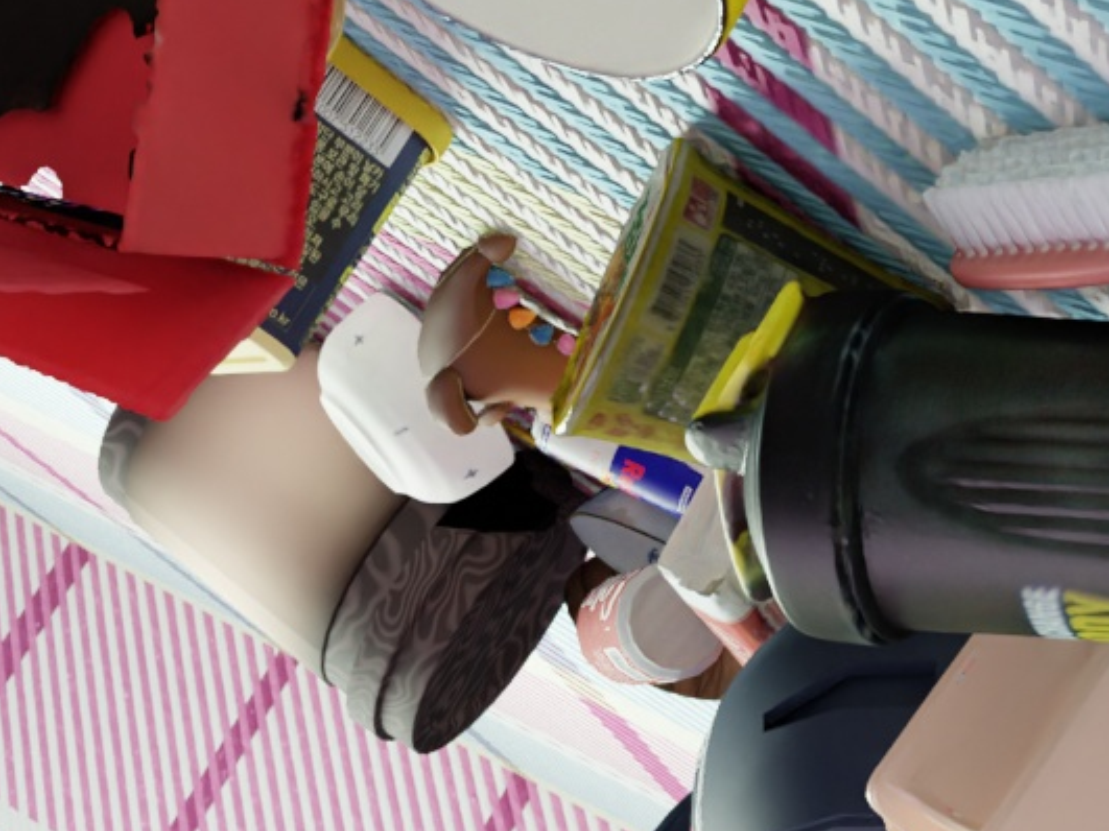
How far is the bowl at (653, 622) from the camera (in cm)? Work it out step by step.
Edge pixels: (587, 563), (714, 700)
Real span ≈ 9.9 cm
Span in the image = √((714 − 587)² + (700 − 563)²) = 187 px
Focal length ≈ 1920 px
Distance = focal length × real span / span in the image = 1920 × 9.9 / 187 = 101.6 cm
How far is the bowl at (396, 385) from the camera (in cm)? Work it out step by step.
Edge pixels: (339, 322), (470, 495)
Real span ≈ 10.3 cm
Span in the image = √((470 − 339)² + (495 − 322)²) = 217 px
Distance = focal length × real span / span in the image = 1920 × 10.3 / 217 = 91.1 cm
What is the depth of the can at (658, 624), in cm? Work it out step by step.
Edge pixels: (578, 646), (724, 646)
Real span ≈ 6.8 cm
Span in the image = 724 − 578 = 146 px
Distance = focal length × real span / span in the image = 1920 × 6.8 / 146 = 89.4 cm
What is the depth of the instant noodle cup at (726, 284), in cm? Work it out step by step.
Edge pixels: (734, 165), (552, 430)
Real span ≈ 9.9 cm
Span in the image = √((734 − 552)² + (430 − 165)²) = 321 px
Distance = focal length × real span / span in the image = 1920 × 9.9 / 321 = 59.2 cm
